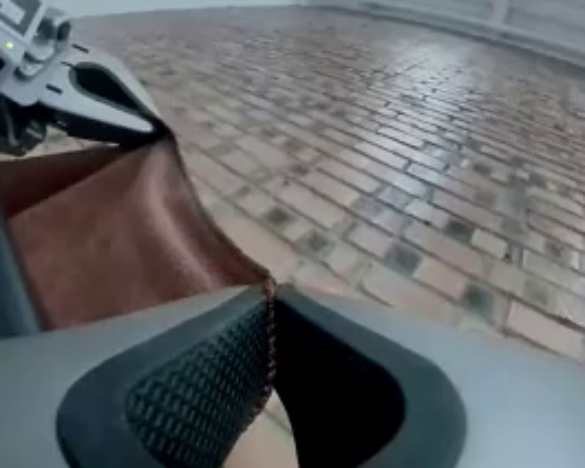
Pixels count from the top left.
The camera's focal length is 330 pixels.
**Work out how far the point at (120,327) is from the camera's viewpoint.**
Depth: 9.2 cm.

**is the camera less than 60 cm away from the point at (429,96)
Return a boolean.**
false

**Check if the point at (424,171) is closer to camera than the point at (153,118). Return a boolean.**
false

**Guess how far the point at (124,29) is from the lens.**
It's roughly 139.6 cm from the lens.

